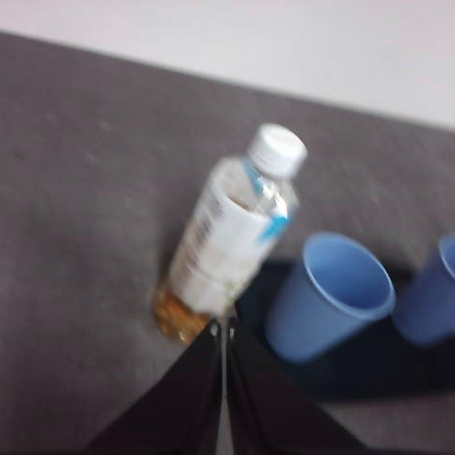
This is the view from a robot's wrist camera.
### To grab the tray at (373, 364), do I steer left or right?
From what I can see, right.

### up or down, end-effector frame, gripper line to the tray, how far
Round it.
That's 0.21 meters down, gripper frame.

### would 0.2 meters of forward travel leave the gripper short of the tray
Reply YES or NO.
YES

